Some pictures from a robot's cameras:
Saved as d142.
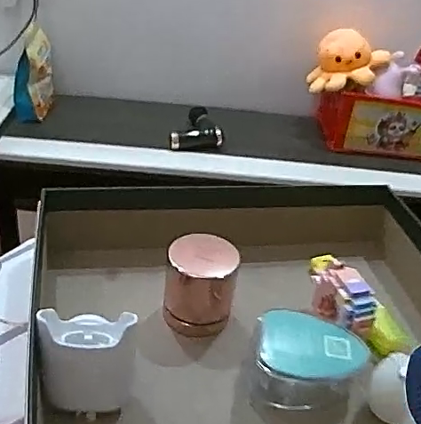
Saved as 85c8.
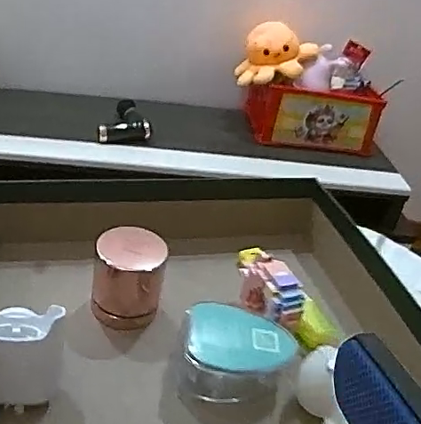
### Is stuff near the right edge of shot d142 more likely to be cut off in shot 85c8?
no

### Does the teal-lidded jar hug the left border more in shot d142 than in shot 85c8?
no

